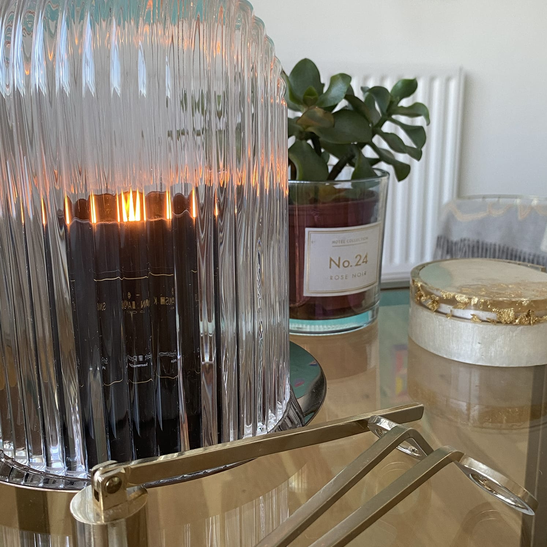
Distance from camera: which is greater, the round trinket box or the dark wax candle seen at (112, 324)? the round trinket box
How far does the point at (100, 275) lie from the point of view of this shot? approximately 378 mm
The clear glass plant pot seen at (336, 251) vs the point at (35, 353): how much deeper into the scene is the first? approximately 156 mm
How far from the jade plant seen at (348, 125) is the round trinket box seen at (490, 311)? approximately 144 mm
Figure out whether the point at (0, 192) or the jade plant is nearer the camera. the point at (0, 192)
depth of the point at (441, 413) approximately 463 mm
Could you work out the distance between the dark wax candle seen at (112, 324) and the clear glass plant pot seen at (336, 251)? approximately 190 mm
